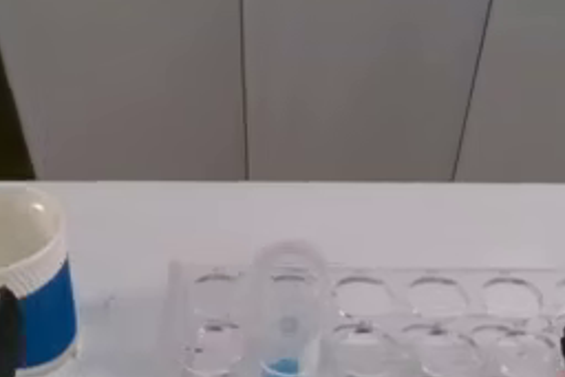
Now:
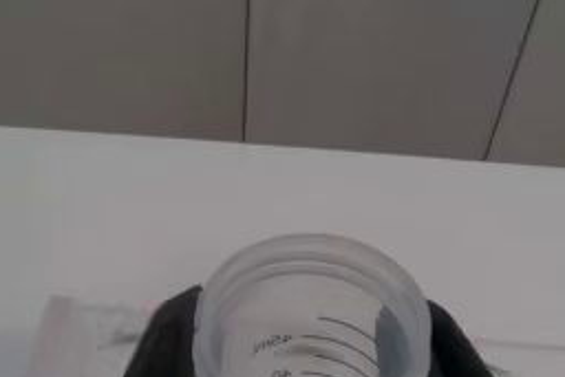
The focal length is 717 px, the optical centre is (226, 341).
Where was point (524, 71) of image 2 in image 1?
[475, 101]
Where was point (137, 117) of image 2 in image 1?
[157, 162]
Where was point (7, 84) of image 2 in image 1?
[52, 144]
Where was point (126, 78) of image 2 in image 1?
[147, 131]
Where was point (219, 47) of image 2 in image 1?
[221, 100]
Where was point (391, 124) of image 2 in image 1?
[370, 152]
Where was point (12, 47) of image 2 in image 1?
[55, 114]
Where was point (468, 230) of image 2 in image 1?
[384, 225]
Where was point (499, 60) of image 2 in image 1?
[454, 94]
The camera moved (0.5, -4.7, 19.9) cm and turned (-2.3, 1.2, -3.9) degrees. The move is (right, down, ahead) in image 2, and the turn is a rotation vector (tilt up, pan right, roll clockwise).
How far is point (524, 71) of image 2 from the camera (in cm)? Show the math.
Same point in image 1: (475, 101)
Lens distortion: small
Without the rotation = (475, 101) rotated by (2.3, -1.2, 3.9) degrees = (478, 88)
Disparity in x = 478 - 524 = -46 px
Pixels from centre = 478 - 226 = 252 px
Depth = (focal length · move right - pixels from centre · move ahead) / disparity = (717 · 0.5 - 252 · 19.9) / (-46) = (358.5 - 5014.8) / (-46) = -4656.3 / (-46) = 101.2 cm
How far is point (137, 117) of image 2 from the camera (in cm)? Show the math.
Same point in image 1: (157, 162)
Lens distortion: small
Without the rotation = (157, 162) rotated by (2.3, -1.2, 3.9) degrees = (154, 126)
Disparity in x = 154 - 137 = 17 px
Pixels from centre = 154 - 226 = -72 px
Depth = (focal length · move right - pixels from centre · move ahead) / disparity = (717 · 0.5 - (-72) · 19.9) / 17 = (358.5 - (-1432.8)) / 17 = 1791.3 / 17 = 105.4 cm
